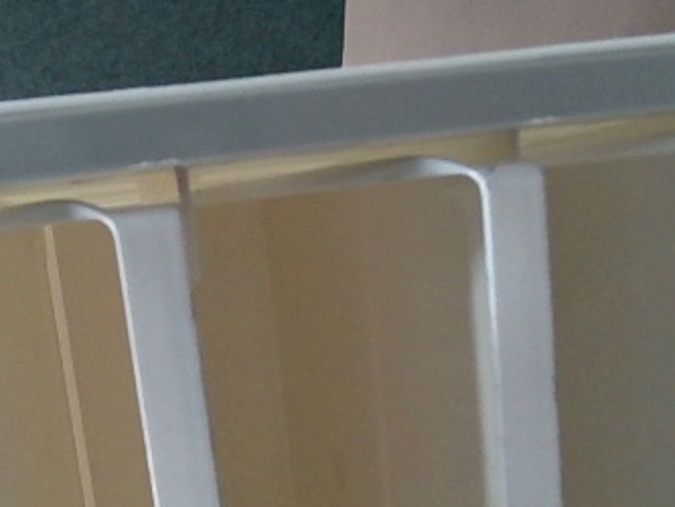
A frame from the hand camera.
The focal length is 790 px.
<question>Could you tell me how far apart the point at (382,67) and the point at (37,169) really are? A rough figure will do. Say it as you would aloud.</question>
<answer>fifty-nine millimetres</answer>
<question>Find the distance between the point at (392,380) and the point at (574,489). A rough figure will do. Say it as you would aloud.</question>
<answer>sixty-one millimetres</answer>
<question>At what distance from the camera does the point at (392,380) appear? A rough figure will do. Say it as you would aloud.</question>
<answer>two hundred thirty-two millimetres</answer>
<question>depth from camera for the point at (37,169)
A rough figure will do. Say it as you would aloud.</question>
<answer>one hundred twenty-three millimetres</answer>
<question>is the point at (619,27) behind the point at (157,396) depth-wise</question>
<answer>yes</answer>
<question>What depth does the camera see the point at (382,67) at? A rough figure will do. Say it as you would aloud.</question>
<answer>one hundred thirty-seven millimetres</answer>
<question>Report the point-to-point distance between the point at (619,27) and the point at (157,396). A rough figure will do. Say it as you would aloud.</question>
<answer>two hundred thirteen millimetres</answer>
<question>Which one is less deep in the scene, the point at (574,489) or the point at (473,220)?</question>
<answer>the point at (473,220)</answer>
